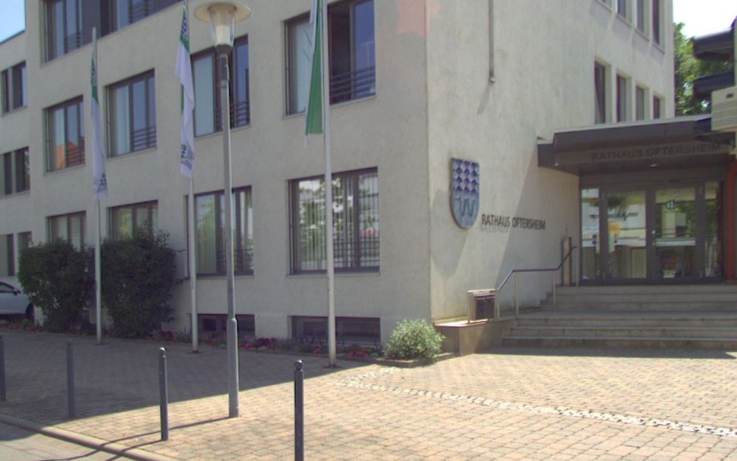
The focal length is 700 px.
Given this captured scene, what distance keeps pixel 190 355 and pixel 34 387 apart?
12.0 ft

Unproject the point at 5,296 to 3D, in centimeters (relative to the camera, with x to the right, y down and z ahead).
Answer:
(-1163, 203, 2112)

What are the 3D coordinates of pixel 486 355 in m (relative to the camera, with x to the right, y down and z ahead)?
(2.09, 2.19, 12.82)

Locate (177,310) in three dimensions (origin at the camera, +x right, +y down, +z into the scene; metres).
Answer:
(-4.68, 1.88, 16.67)

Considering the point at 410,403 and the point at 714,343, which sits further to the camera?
the point at 714,343

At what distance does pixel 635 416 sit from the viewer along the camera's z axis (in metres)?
7.75

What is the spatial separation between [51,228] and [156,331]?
7.18 meters

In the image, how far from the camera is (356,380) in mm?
10285

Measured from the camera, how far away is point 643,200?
22694mm

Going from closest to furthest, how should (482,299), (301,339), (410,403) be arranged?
(410,403)
(482,299)
(301,339)

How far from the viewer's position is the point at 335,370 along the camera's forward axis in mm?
11069

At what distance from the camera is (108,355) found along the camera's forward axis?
45.2ft

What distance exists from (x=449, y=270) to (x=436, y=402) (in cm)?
479

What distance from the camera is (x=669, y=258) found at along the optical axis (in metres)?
21.0

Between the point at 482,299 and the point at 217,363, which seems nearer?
the point at 217,363

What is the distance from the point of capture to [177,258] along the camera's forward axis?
16675 mm

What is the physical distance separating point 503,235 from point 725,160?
20.0 feet

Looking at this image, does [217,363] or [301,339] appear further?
[301,339]

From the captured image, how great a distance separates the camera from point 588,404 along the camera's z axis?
8.44 metres

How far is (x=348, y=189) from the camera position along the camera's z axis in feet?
46.9

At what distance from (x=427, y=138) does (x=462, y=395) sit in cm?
516

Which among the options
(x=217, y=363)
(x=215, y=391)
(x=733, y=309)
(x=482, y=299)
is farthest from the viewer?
(x=733, y=309)

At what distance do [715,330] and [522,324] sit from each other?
10.6ft
